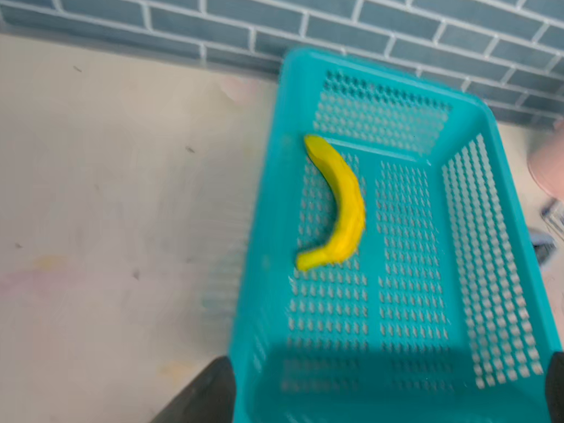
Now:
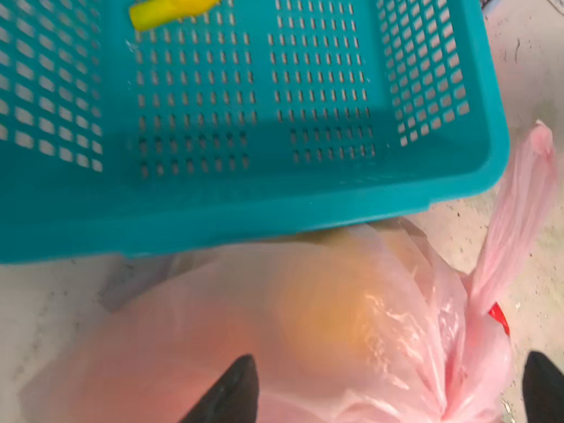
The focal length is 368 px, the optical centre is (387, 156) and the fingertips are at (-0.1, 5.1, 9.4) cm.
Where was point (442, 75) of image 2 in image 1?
[516, 335]
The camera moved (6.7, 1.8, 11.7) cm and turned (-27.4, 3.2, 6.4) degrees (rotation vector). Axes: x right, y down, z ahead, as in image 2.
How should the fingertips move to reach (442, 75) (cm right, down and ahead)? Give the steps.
In image 1: (516, 335)
Lens distortion: small, but non-square pixels can throw off triangulation
Depth by eye ≈ 26.0 cm
Right of the camera ≈ 3.8 cm
Down from the camera ≈ -5.3 cm
From the fingertips = (right, down, depth) − fingertips = (3.8, -5.3, 26.0) − (-0.1, 5.1, 9.4) = (3.9, -10.4, 16.6) cm
Between the fingers? no
